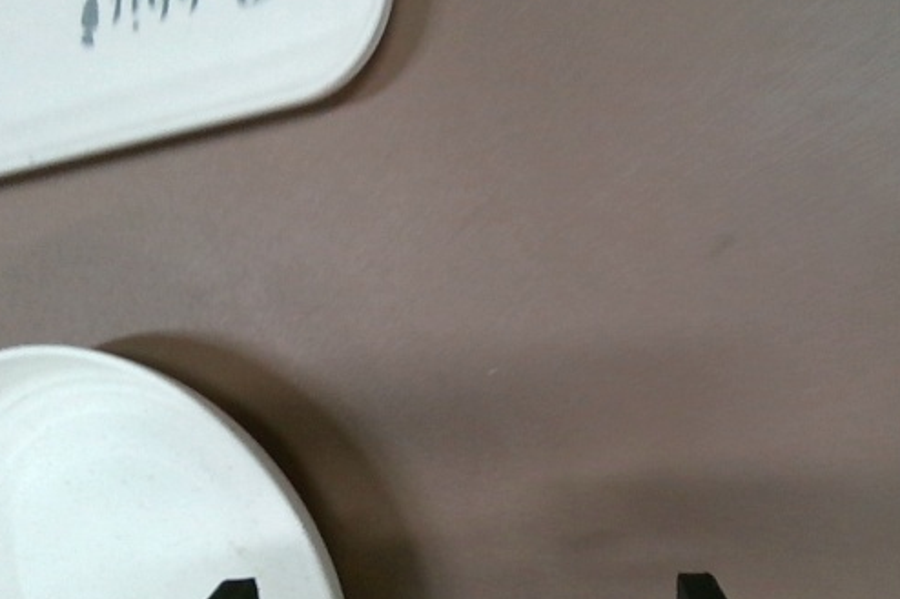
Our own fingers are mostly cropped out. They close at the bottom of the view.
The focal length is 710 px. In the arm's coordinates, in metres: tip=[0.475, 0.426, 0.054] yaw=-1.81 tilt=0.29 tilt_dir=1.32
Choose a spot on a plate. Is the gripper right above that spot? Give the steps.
Plate: pixel (93, 548)
Where the gripper would land: (521, 518)
Offset right in the image ≈ -0.149 m
Offset up in the image ≈ -0.021 m
Image right, in the arm's axes = (cos(yaw), sin(yaw)) = (cos(-1.81), sin(-1.81)) = (-0.237, -0.972)
Image up, in the arm's axes = (-sin(yaw), cos(yaw)) = (0.972, -0.237)
Move = offset right × image right + offset up × image up = -0.149 × (-0.237, -0.972) + (-0.021) × (0.972, -0.237) = (0.015, 0.150) m
New position = tip + move = (0.475, 0.426) + (0.015, 0.150) = (0.490, 0.576) m
Distance to move = √(0.015² + 0.150²) = 0.151 m
Lined up (within 0.02 m)? 0.151 ≥ 0.02, so no
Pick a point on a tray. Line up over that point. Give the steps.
Tray: pixel (130, 20)
Where the gripper would land: (521, 518)
Offset right in the image ≈ -0.120 m
Offset up in the image ≈ 0.149 m
Image right, in the arm's axes = (cos(yaw), sin(yaw)) = (cos(-1.81), sin(-1.81)) = (-0.237, -0.972)
Image up, in the arm's axes = (-sin(yaw), cos(yaw)) = (0.972, -0.237)
Move = offset right × image right + offset up × image up = -0.120 × (-0.237, -0.972) + 0.149 × (0.972, -0.237) = (0.173, 0.081) m
New position = tip + move = (0.475, 0.426) + (0.173, 0.081) = (0.648, 0.507) m
Distance to move = √(0.173² + 0.081²) = 0.191 m
Lined up before moving (within 0.02 m)? 0.191 ≥ 0.02, so no
